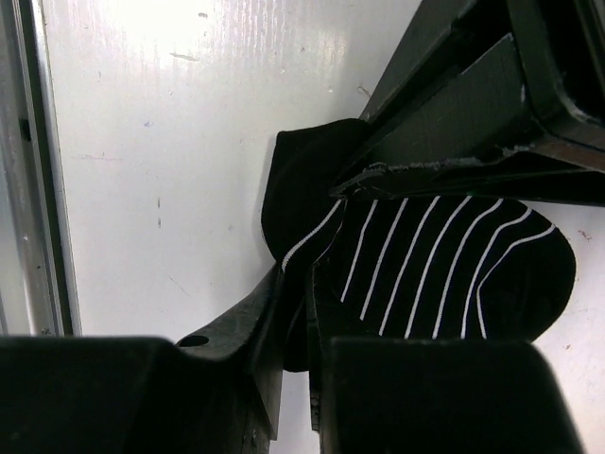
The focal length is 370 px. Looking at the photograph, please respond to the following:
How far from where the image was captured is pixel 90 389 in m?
0.03

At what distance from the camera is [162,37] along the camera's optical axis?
0.12 m

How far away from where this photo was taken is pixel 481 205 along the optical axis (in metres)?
0.15

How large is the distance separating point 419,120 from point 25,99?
5.09 inches

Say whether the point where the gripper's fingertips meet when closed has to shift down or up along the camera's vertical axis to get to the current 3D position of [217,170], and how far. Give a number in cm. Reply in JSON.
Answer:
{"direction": "up", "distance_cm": 3.9}

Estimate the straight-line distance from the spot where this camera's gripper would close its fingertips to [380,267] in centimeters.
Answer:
3.5

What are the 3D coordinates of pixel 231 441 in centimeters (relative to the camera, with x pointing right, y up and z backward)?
(-1.5, -4.0, -6.8)

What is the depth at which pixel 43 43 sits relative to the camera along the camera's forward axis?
121mm

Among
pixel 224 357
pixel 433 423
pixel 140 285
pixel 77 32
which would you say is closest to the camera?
pixel 433 423

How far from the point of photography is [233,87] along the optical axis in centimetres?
13.2

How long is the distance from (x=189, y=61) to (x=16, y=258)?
0.323 ft

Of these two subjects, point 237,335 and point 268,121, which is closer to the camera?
point 237,335

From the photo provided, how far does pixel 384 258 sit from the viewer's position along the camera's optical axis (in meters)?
0.15

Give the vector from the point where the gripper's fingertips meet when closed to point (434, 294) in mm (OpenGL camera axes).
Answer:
(59, -12, -12)

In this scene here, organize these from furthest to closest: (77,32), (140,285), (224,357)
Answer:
(140,285), (77,32), (224,357)

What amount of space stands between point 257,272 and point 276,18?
96 mm

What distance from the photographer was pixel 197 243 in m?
0.15

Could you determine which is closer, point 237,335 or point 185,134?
point 237,335

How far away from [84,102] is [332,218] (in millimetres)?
95

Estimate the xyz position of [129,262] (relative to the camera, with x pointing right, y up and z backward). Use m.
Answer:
(-0.072, -0.015, -0.147)

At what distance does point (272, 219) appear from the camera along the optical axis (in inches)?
5.25

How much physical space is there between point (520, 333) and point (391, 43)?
131 millimetres

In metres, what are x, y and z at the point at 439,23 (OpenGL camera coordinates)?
(0.030, 0.047, -0.085)

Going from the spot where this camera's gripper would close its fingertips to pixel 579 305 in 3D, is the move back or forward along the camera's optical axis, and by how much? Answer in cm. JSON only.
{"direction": "forward", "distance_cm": 3.5}

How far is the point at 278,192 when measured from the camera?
13.1 centimetres

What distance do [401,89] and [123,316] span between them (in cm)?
13.8

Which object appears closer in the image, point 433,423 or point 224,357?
point 433,423
